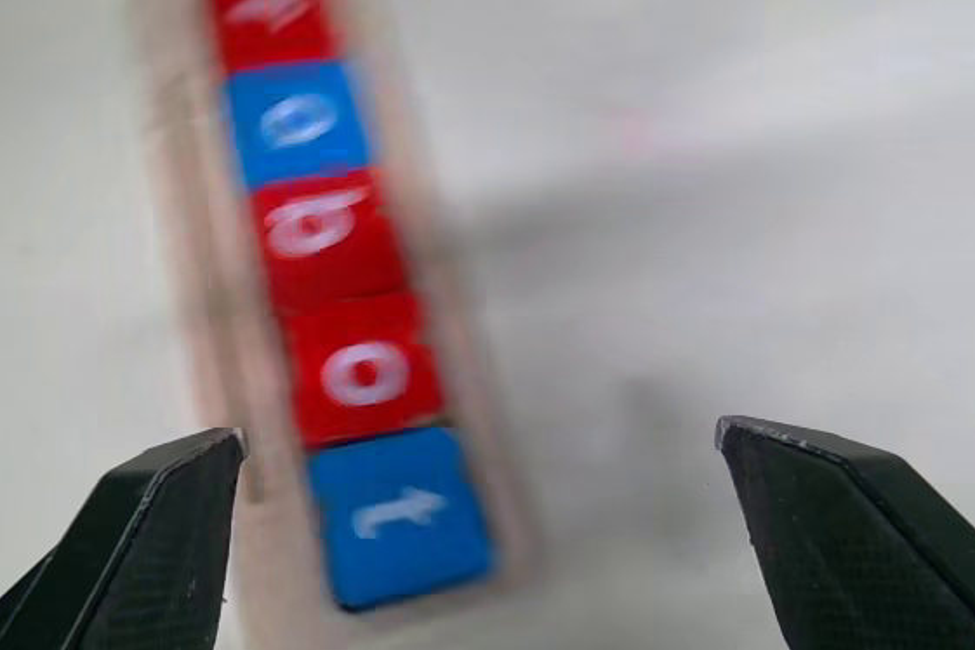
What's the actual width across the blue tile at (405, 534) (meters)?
It's about 0.03 m across.
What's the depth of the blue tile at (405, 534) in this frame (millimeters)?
Estimated at 149 mm.
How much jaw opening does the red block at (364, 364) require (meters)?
That'd be about 0.03 m.
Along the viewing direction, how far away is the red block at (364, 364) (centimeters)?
16 cm or so.
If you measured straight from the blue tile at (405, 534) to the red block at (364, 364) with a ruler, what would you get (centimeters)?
My estimate is 4 cm.
